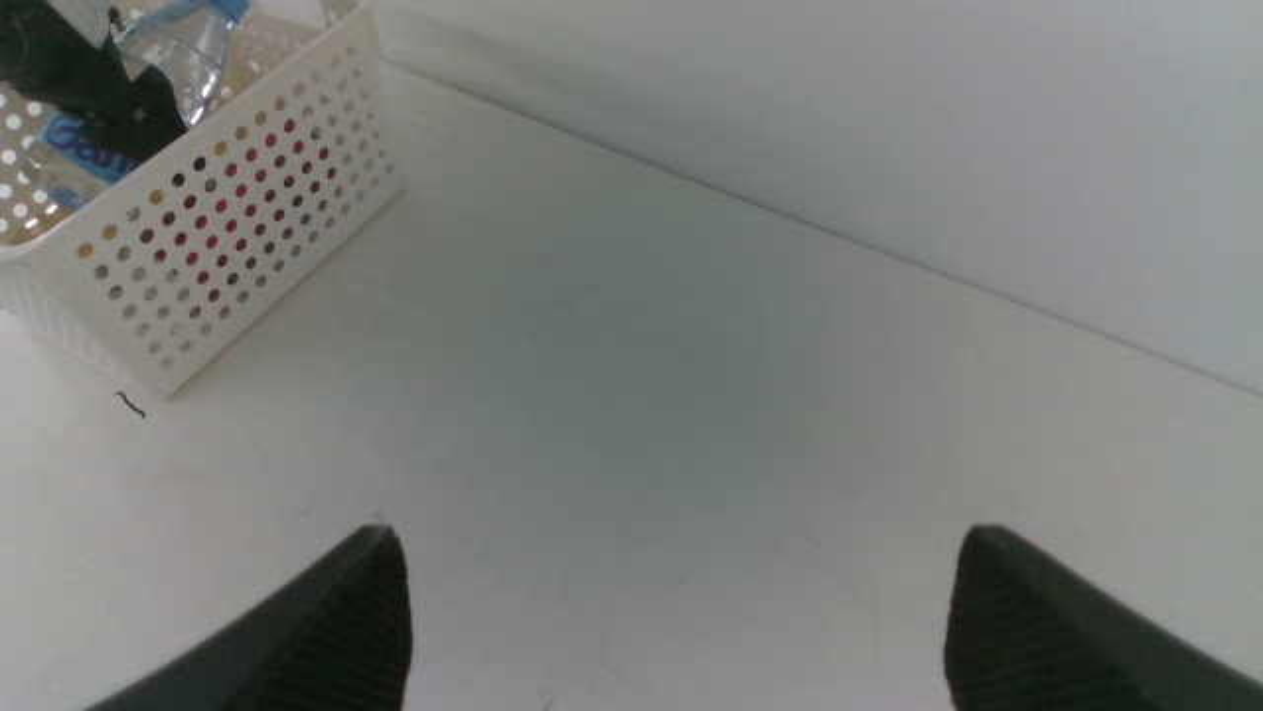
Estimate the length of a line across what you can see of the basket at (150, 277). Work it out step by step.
Actual size ≈ 25.9 cm
Edge pixels: (66, 347), (378, 47)
Apparent size = √((378 − 66)² + (347 − 47)²) = 433 px
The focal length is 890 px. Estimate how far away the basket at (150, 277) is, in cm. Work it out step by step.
Distance from the camera = focal length × actual size / apparent size = 890 × 25.9 / 433 = 53.2 cm
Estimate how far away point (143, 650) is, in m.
0.441
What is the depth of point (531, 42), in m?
0.668
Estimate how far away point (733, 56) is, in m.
0.569
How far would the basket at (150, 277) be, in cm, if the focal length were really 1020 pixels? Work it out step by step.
Distance from the camera = focal length × actual size / apparent size = 1020 × 25.9 / 433 = 61.0 cm
